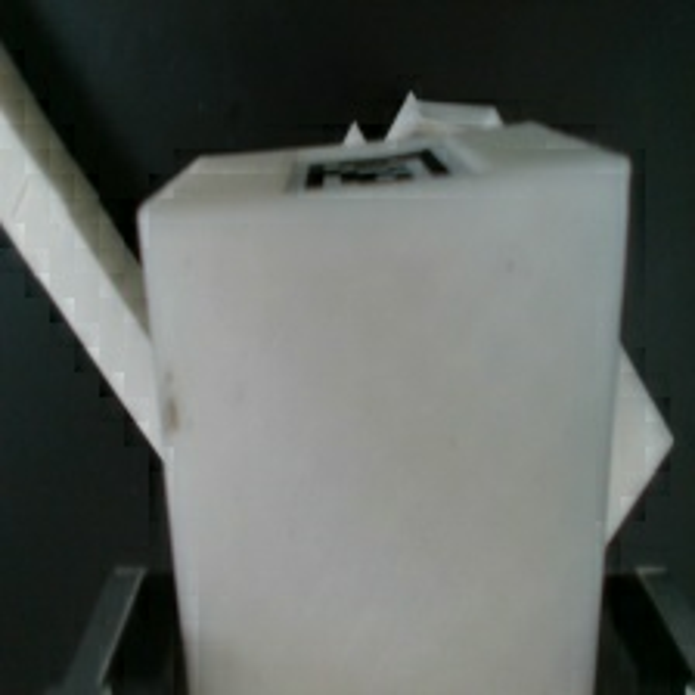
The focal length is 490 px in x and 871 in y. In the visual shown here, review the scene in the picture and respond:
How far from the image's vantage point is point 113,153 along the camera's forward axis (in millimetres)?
221

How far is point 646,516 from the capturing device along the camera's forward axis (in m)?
0.262

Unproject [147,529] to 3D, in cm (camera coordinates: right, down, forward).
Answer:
(-10.3, 5.3, 24.7)

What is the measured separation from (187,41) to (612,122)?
0.645 feet

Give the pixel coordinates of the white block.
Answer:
[373,373]

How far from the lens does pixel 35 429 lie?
0.779 ft

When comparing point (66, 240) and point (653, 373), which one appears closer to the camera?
point (66, 240)

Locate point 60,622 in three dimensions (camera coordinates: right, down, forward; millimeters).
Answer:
(-150, 81, 252)

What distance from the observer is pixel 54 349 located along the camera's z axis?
0.232 metres

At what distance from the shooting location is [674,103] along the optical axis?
9.13 inches

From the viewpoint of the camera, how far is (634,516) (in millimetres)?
261

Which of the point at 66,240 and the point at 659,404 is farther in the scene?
the point at 659,404

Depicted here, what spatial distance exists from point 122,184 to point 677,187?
26.2cm

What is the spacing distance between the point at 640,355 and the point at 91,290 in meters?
0.258

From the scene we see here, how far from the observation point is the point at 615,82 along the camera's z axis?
22.9cm

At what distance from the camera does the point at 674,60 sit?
22.9 centimetres

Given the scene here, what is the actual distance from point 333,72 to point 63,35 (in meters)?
0.118
